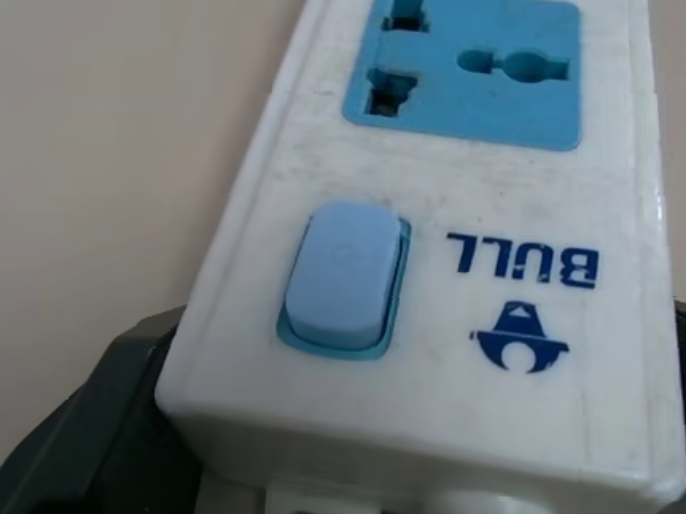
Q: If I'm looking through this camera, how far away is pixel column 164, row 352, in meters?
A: 0.078 m
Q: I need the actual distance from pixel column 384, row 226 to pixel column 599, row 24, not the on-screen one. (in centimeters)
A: 5.6 cm
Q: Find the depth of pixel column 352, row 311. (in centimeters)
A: 7.1 cm
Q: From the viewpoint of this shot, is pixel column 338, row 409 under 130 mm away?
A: Yes
